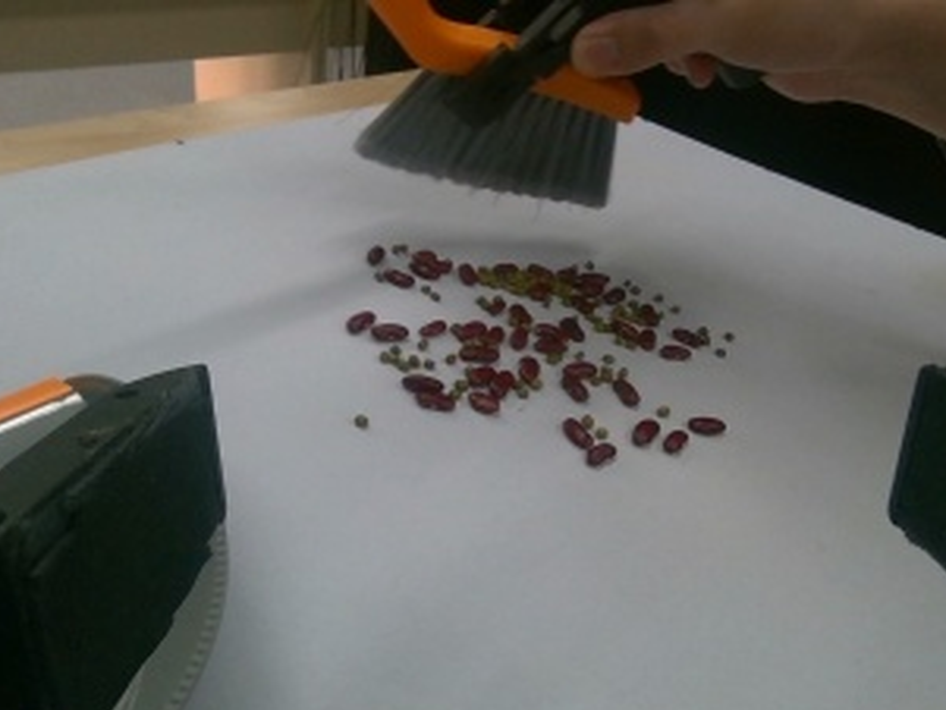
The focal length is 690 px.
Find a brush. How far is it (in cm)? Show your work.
Position in the image: (501, 124)
Edges: (417, 81), (639, 105)
Size in the image = √((639 − 417)² + (105 − 81)²) = 223 px
Physical size ≈ 10.7 cm
Depth = focal length × physical size ÷ size in the image = 690 × 10.7 ÷ 223 = 33.1 cm
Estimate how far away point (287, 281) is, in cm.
32.0
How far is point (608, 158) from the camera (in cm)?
35.5
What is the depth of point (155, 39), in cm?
147.1
